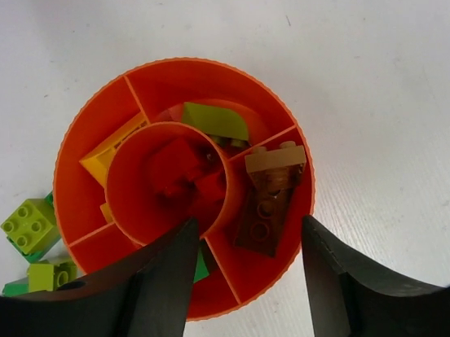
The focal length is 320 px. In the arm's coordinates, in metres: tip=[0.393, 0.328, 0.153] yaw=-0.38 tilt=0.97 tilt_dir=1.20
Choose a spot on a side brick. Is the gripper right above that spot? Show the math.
Side brick: pixel (267, 200)
Going straight down, the gripper lands at: (253, 220)
Error right in the image ~ 0.009 m
Error up in the image ~ 0.013 m
Image right, in the arm's axes = (cos(yaw), sin(yaw)) = (cos(-0.38), sin(-0.38)) = (0.929, -0.371)
Image up, in the arm's axes = (-sin(yaw), cos(yaw)) = (0.371, 0.929)
Move = error right * image right + error up * image up = 0.009 * (0.929, -0.371) + 0.013 * (0.371, 0.929) = (0.013, 0.009) m
New position = tip + move = (0.393, 0.328) + (0.013, 0.009) = (0.406, 0.337) m
Length of the move = sqrt(0.013**2 + 0.009**2) = 0.016 m
Lined up (within 0.02 m)? 0.016 < 0.02, so yes
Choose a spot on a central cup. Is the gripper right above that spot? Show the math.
Central cup: pixel (133, 206)
Going straight down, the gripper lands at: (253, 220)
Error right in the image ~ -0.064 m
Error up in the image ~ 0.009 m
Image right, in the arm's axes = (cos(yaw), sin(yaw)) = (cos(-0.38), sin(-0.38)) = (0.929, -0.371)
Image up, in the arm's axes = (-sin(yaw), cos(yaw)) = (0.371, 0.929)
Move = error right * image right + error up * image up = -0.064 * (0.929, -0.371) + 0.009 * (0.371, 0.929) = (-0.056, 0.032) m
New position = tip + move = (0.393, 0.328) + (-0.056, 0.032) = (0.337, 0.360) m
Length of the move = sqrt((-0.056)**2 + 0.032**2) = 0.064 m
Lined up (within 0.02 m)? 0.064 >= 0.02, so no
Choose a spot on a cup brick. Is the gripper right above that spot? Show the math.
Cup brick: pixel (174, 172)
Going straight down, the gripper lands at: (253, 220)
Error right in the image ~ -0.045 m
Error up in the image ~ 0.028 m
Image right, in the arm's axes = (cos(yaw), sin(yaw)) = (cos(-0.38), sin(-0.38)) = (0.929, -0.371)
Image up, in the arm's axes = (-sin(yaw), cos(yaw)) = (0.371, 0.929)
Move = error right * image right + error up * image up = -0.045 * (0.929, -0.371) + 0.028 * (0.371, 0.929) = (-0.031, 0.043) m
New position = tip + move = (0.393, 0.328) + (-0.031, 0.043) = (0.362, 0.371) m
Length of the move = sqrt((-0.031)**2 + 0.043**2) = 0.053 m
Lined up (within 0.02 m)? 0.053 >= 0.02, so no
